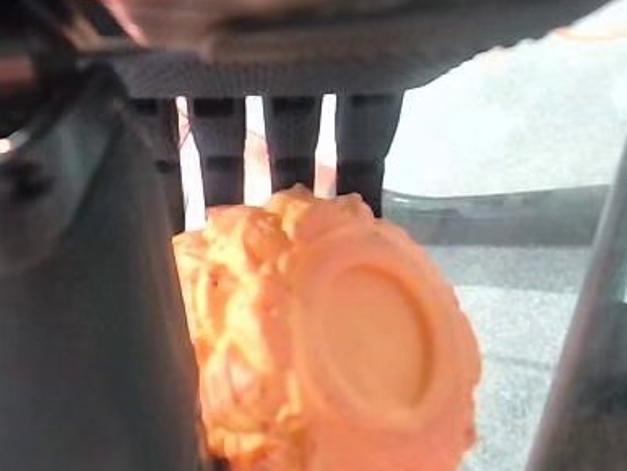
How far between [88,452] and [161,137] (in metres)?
0.084

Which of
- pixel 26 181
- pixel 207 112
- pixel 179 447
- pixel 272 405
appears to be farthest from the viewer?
pixel 207 112

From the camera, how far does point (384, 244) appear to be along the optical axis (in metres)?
0.112

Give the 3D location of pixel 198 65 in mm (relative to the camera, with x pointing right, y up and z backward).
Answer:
(-14, 21, -59)

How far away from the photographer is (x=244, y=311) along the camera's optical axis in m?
0.095

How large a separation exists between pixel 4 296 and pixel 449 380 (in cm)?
9.1

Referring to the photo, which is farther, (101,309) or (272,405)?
(272,405)

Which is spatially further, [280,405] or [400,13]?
[280,405]

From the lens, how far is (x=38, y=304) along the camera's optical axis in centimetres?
4.6

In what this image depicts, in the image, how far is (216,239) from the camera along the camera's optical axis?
10.7 centimetres

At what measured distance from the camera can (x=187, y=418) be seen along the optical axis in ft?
0.230

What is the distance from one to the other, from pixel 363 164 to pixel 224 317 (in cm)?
6.8

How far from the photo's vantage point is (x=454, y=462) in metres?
0.112

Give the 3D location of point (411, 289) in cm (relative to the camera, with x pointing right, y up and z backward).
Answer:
(2.1, -1.2, -11.0)

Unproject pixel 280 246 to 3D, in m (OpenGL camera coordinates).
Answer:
(-0.007, -0.002, -0.104)

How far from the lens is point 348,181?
14.7 cm

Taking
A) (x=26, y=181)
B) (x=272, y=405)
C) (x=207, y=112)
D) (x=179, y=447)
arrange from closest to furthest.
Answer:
1. (x=26, y=181)
2. (x=179, y=447)
3. (x=272, y=405)
4. (x=207, y=112)

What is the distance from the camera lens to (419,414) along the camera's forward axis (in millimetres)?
105

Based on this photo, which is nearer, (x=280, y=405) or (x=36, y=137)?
(x=36, y=137)

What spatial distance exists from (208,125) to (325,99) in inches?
1.50

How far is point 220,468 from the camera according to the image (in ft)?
0.299

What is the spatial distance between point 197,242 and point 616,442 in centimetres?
15.1

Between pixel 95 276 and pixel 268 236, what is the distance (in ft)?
0.189
